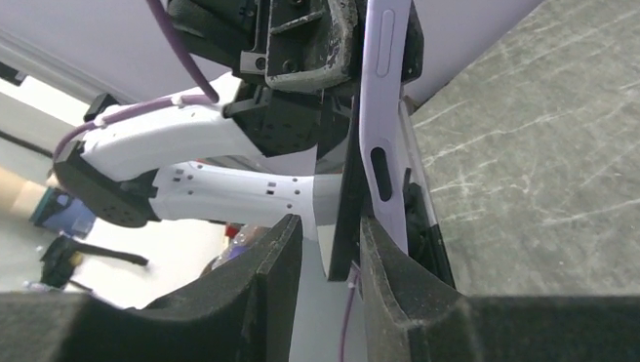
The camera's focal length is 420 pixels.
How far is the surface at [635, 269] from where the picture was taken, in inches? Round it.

13

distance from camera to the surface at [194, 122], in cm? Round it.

35

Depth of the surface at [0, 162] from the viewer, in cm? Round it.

271

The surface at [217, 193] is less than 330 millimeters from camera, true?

No

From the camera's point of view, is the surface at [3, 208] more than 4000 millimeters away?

No

